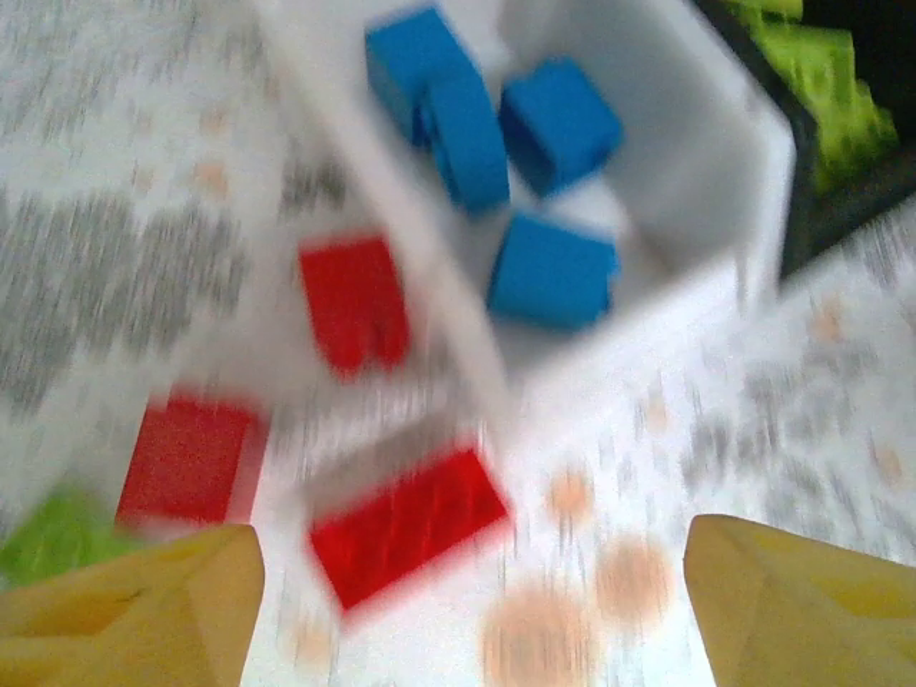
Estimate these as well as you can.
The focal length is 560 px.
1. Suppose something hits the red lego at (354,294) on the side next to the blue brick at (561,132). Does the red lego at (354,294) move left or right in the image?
left
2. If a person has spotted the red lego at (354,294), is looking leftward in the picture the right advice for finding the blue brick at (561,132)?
no
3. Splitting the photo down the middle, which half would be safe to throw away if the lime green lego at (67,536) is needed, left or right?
right
